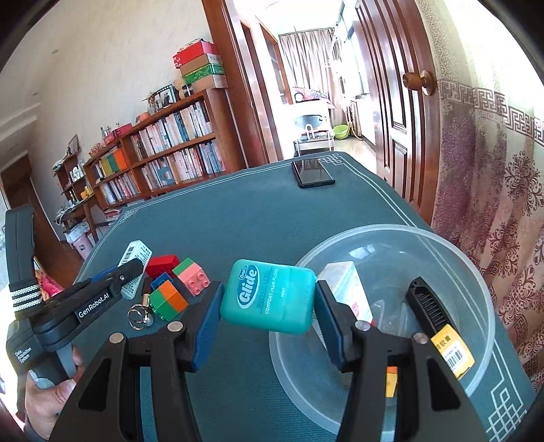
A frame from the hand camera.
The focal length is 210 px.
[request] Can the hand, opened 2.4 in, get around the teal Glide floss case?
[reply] yes
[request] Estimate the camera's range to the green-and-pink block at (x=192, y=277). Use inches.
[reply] 9.7
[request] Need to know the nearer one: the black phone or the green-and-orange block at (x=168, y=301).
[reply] green-and-orange block
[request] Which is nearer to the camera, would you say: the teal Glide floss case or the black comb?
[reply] teal Glide floss case
